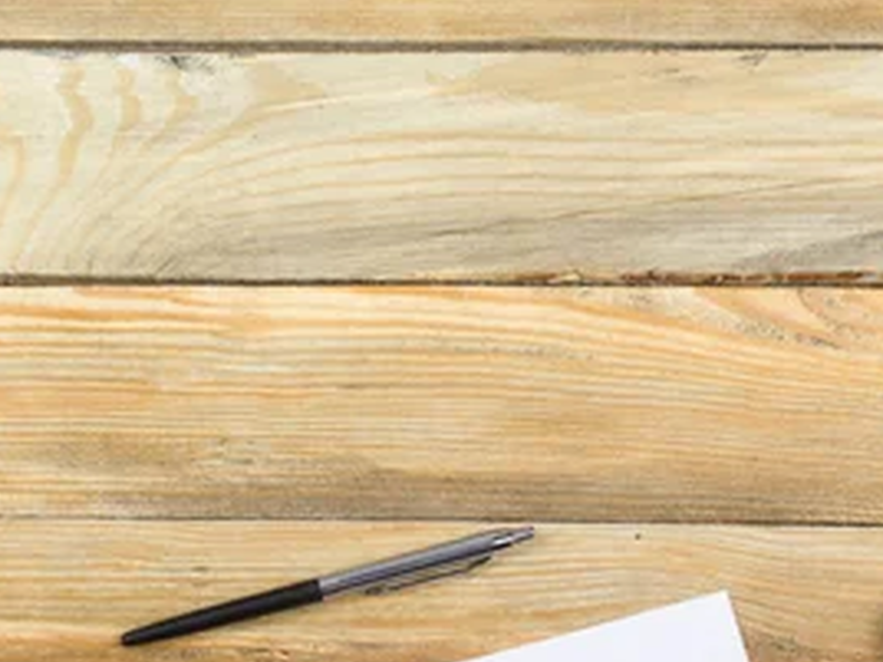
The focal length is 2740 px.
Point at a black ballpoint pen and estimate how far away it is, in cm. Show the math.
Location: (344, 584)
Endpoints: (123, 640), (535, 535)
Apparent size = sqrt((535 - 123)^2 + (640 - 535)^2) = 425 px
Actual size: about 13.7 cm
Distance from the camera = focal length * actual size / apparent size = 2740 * 13.7 / 425 = 88.3 cm
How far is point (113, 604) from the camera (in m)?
0.89
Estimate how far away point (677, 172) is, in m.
0.90
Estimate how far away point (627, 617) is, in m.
0.88
